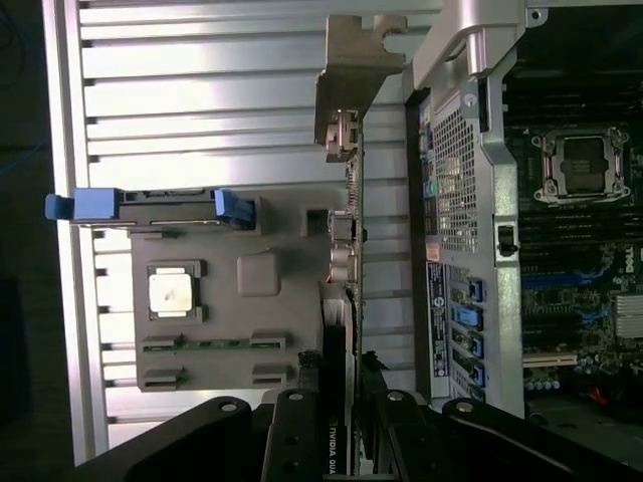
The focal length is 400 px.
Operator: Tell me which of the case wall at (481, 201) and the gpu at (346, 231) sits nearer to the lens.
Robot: the gpu
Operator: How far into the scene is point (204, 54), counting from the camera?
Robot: approx. 16.3 inches
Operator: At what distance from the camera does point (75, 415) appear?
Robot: approx. 16.5 inches
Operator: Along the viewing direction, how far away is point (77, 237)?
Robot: approx. 16.5 inches
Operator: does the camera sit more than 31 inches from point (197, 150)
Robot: no
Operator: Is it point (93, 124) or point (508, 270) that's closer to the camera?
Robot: point (508, 270)
